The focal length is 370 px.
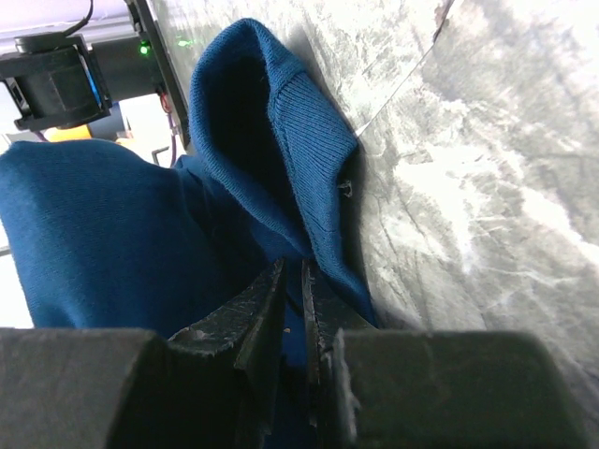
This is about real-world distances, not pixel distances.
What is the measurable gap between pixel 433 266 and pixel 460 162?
0.082ft

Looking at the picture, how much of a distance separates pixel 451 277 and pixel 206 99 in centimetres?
8.1

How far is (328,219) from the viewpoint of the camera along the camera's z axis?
0.318ft

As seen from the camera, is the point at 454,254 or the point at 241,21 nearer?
the point at 454,254

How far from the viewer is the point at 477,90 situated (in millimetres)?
53

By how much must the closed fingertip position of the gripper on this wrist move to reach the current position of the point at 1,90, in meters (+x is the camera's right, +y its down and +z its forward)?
(-0.281, -0.142, 0.192)

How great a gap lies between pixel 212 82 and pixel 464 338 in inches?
3.83

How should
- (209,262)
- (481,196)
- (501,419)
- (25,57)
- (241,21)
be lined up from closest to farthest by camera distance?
(501,419), (481,196), (241,21), (209,262), (25,57)

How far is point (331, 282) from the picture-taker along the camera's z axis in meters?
0.114

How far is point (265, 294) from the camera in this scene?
0.105 m

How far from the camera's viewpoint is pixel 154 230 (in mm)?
134

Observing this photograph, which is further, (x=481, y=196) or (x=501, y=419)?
(x=481, y=196)

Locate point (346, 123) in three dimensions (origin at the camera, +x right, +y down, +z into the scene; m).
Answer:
(0.010, -0.024, 0.091)

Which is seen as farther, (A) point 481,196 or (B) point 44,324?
(B) point 44,324

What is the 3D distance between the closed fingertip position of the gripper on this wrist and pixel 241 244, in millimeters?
24

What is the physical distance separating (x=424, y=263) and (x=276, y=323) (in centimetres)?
5.7

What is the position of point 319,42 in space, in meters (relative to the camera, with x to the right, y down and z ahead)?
(0.003, -0.044, 0.090)

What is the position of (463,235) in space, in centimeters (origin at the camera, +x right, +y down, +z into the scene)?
(2.8, 0.2, 6.6)

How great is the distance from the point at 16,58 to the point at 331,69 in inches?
15.18

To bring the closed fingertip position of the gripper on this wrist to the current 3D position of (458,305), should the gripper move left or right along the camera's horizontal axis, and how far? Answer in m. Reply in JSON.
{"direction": "right", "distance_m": 0.036}

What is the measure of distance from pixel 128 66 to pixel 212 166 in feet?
1.203

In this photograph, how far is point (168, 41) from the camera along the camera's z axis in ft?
1.151

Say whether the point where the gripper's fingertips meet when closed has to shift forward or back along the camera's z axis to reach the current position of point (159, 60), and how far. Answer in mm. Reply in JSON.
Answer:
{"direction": "forward", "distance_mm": 244}

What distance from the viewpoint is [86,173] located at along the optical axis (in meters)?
0.130

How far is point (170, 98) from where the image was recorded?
0.398 metres

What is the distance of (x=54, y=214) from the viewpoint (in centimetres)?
12.1

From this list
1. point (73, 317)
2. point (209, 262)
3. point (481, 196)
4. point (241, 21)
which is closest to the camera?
point (481, 196)
